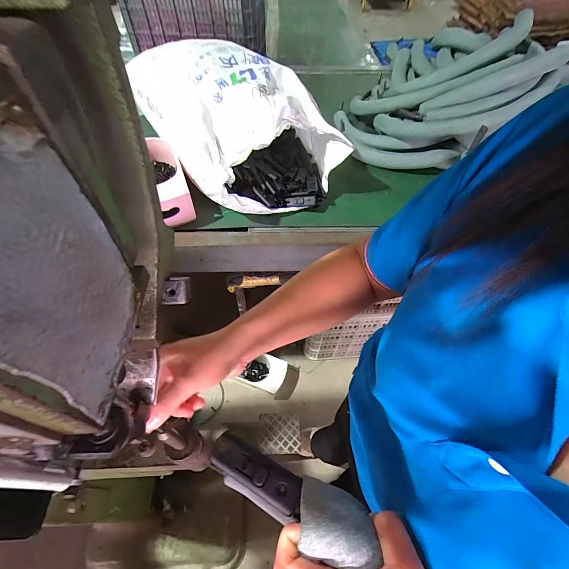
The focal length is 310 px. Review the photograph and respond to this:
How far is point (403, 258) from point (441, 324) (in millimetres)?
96

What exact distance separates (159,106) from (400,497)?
3.400ft

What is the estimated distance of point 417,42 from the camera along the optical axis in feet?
3.773

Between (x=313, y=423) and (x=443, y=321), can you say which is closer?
(x=443, y=321)

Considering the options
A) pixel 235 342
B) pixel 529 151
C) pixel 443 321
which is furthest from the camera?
pixel 235 342

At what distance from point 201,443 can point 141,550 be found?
0.951 metres

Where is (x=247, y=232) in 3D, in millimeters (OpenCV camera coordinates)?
(-92, -129, 764)

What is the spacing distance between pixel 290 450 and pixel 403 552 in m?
0.978

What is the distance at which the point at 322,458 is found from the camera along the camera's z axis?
114.5 centimetres

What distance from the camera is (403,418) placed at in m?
0.246

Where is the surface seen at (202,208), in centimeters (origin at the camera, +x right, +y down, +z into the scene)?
(-21.3, -19.6, 79.4)

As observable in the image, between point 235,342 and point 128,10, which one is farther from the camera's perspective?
point 128,10

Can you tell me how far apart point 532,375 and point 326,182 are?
2.435ft

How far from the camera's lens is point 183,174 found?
754 mm

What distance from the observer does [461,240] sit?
0.211m

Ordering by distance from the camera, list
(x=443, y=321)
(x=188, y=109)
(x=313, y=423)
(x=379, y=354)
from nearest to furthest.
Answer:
(x=443, y=321)
(x=379, y=354)
(x=188, y=109)
(x=313, y=423)

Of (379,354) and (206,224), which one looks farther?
(206,224)

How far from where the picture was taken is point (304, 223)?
800 millimetres

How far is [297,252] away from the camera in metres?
0.757

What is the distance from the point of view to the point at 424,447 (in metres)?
0.226

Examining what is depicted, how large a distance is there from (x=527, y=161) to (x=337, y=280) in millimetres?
221

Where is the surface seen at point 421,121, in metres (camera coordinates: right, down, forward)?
(0.400, -0.478, 0.897)

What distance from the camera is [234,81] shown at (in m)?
0.747
